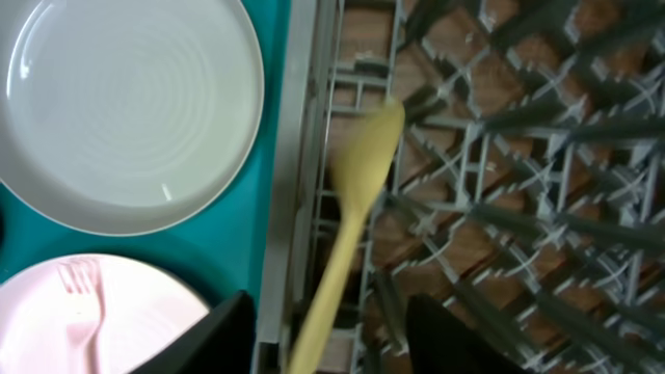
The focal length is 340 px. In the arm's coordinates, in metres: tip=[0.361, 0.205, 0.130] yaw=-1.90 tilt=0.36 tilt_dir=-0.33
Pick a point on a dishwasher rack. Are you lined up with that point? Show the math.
Dishwasher rack: pixel (534, 182)
Going straight down, the gripper lands at: (330, 227)
Gap right in the image: about 0.128 m
Gap up in the image: about 0.030 m
Image right, in the arm's axes = (cos(yaw), sin(yaw)) = (cos(-1.90), sin(-1.90)) = (-0.323, -0.946)
Image up, in the arm's axes = (-sin(yaw), cos(yaw)) = (0.946, -0.323)
Move = gap right * image right + gap up * image up = 0.128 * (-0.323, -0.946) + 0.030 * (0.946, -0.323) = (-0.013, -0.131) m
Goal = tip + move = (0.361, 0.205) + (-0.013, -0.131) = (0.348, 0.074) m
Distance to move = sqrt((-0.013)^2 + (-0.131)^2) = 0.132 m
Lined up (within 0.02 m)? 0.132 >= 0.02, so no
